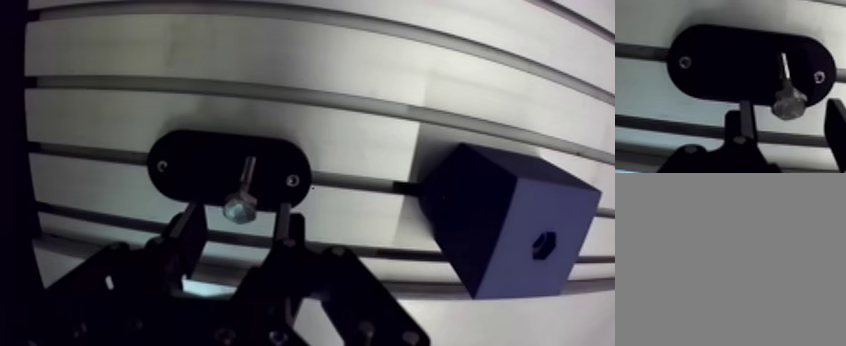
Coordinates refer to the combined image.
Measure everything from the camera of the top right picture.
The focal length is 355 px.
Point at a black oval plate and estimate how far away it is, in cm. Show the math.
Pixel: (708, 67)
Endpoints: (667, 57), (836, 75)
Apparent span = √((836 − 667)² + (75 − 57)²) = 170 px
Real span ≈ 10.4 cm
Depth = focal length × real span / apparent span = 355 × 10.4 / 170 = 21.7 cm
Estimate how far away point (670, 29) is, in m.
0.212
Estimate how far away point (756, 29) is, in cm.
21.1
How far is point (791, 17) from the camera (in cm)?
21.1
